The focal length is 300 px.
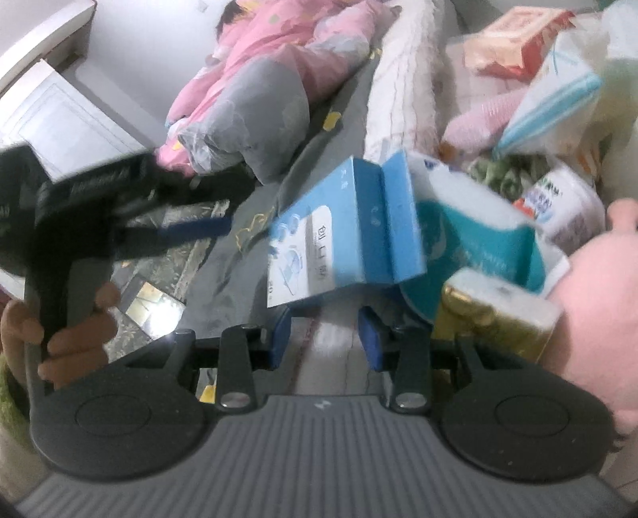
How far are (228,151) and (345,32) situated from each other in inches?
18.04

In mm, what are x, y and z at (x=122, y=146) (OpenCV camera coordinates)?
(-1868, -1044, 2224)

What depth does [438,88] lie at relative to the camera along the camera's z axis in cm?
29.5

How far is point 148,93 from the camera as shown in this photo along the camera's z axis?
2.700 meters

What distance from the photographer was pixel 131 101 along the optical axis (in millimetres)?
2782

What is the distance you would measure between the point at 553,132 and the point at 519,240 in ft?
0.218

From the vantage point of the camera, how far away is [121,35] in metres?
1.922

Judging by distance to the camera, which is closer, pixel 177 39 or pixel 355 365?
pixel 355 365

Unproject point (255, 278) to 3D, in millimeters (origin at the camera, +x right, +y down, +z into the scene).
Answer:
(-67, 21, 311)

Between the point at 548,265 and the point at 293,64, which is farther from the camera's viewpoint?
the point at 293,64

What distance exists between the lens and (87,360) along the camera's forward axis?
0.415 ft

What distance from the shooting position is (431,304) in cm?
14.4

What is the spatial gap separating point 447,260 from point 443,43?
1.644 ft

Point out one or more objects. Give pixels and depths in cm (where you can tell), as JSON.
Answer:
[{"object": "blue packet", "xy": [338, 239]}, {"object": "teal-and-white pack", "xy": [474, 235], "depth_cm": 12.5}, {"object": "gold-wrapped pack", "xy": [498, 315], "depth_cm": 9.9}]

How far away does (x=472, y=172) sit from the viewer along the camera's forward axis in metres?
0.201

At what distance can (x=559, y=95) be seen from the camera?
0.093 meters

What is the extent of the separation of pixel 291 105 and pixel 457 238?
15.51 inches

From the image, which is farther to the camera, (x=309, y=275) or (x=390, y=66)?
(x=390, y=66)
